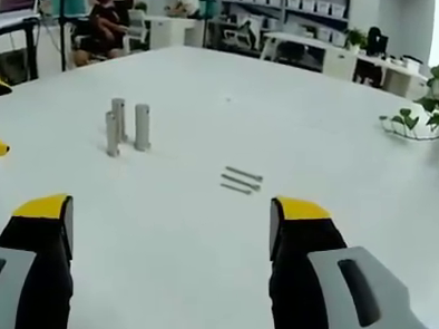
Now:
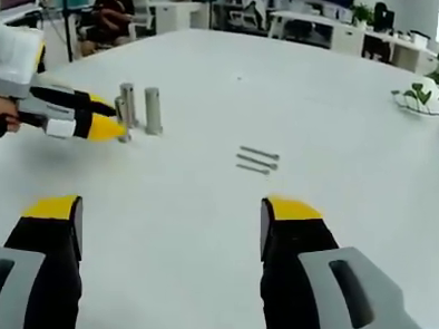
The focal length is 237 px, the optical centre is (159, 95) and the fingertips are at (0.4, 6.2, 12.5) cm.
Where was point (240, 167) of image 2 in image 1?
[224, 187]
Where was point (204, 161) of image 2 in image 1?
[190, 179]
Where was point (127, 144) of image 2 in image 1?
[116, 158]
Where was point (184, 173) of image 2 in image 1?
[170, 190]
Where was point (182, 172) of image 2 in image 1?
[168, 188]
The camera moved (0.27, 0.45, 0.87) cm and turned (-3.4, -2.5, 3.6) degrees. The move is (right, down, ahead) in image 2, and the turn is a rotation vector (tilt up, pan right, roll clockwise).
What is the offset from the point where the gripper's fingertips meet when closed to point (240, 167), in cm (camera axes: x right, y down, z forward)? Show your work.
Same point in image 1: (224, 187)
Lens distortion: too large to triangulate
Estimated depth ≈ 25.4 cm
Right of the camera ≈ 9.4 cm
Down from the camera ≈ 8.3 cm
Offset = (right, down, depth) - fingertips = (9.4, 8.3, 25.4) - (0.4, 6.2, 12.5) = (9.0, 2.1, 12.9) cm
Between the fingers? no
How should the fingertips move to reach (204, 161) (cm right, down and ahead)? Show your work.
Same point in image 1: (190, 179)
Lens distortion: small
With the camera's turn undone = (190, 179) rotated by (3.4, 2.5, -3.6) degrees = (205, 162)
Disparity in x = 205 - 204 = 1 px, too small to triangulate
Estimated depth ≈ 27.0 cm
Right of the camera ≈ 5.4 cm
Down from the camera ≈ 7.8 cm
Offset = (right, down, depth) - fingertips = (5.4, 7.8, 27.0) - (0.4, 6.2, 12.5) = (5.0, 1.6, 14.5) cm
Between the fingers? no
